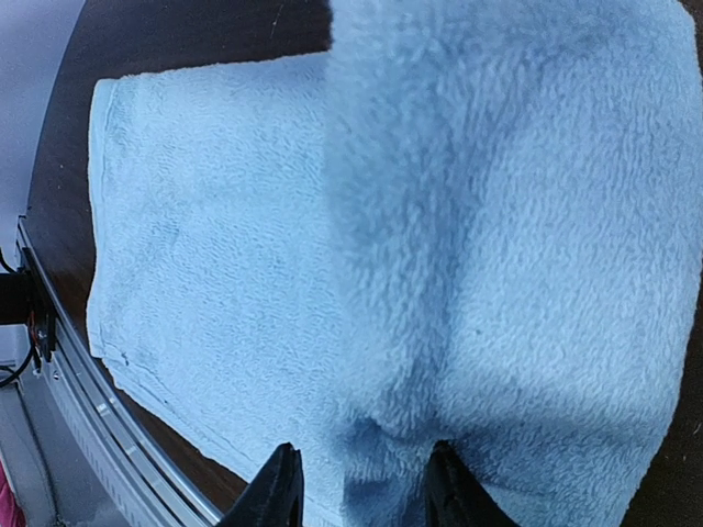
left/right distance from the fingertips to the towel at <213, 306>
Roughly is fine. Don't use digits.
Left: six centimetres.

In image space from the wrist cam, does the gripper go up or down toward the towel at <213, 306>?
Up.

Is the gripper going to be short of the towel at <213, 306> even after moving 2.6 centimetres in the direction it points?
Yes.

